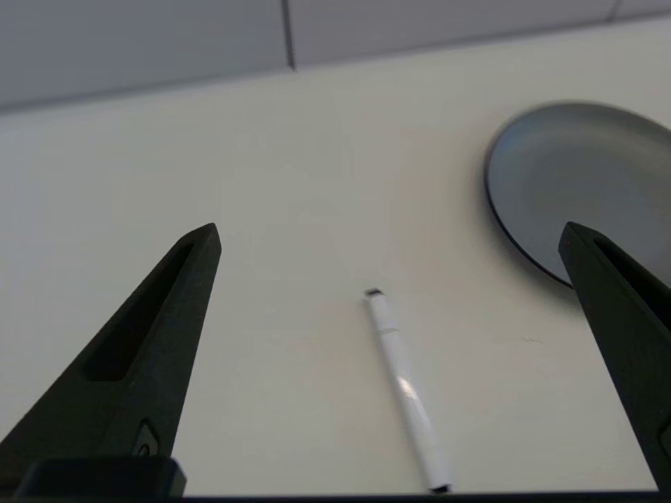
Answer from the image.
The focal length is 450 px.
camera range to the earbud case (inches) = Not in frame.
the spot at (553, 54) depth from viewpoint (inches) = 20.9
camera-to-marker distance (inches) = 13.2
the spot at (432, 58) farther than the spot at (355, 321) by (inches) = 6.5
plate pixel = (610, 182)
